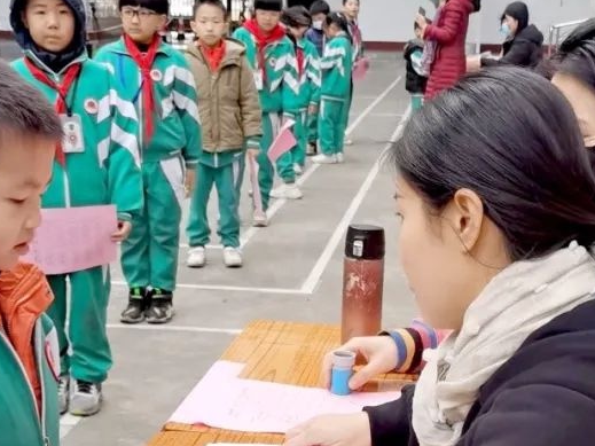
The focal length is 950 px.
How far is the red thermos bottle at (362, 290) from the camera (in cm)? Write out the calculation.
Endpoints: (365, 223), (360, 336)
True size ≈ 22.2 cm
Apparent size = sqrt((365 - 360)^2 + (336 - 223)^2) = 113 px
Depth = focal length * true size / apparent size = 950 * 22.2 / 113 = 186.6 cm
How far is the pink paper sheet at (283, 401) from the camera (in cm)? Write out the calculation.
Endpoints: (205, 372), (396, 397)
True size ≈ 32.8 cm
Apparent size = sqrt((396 - 205)^2 + (397 - 372)^2) = 193 px
Depth = focal length * true size / apparent size = 950 * 32.8 / 193 = 161.5 cm
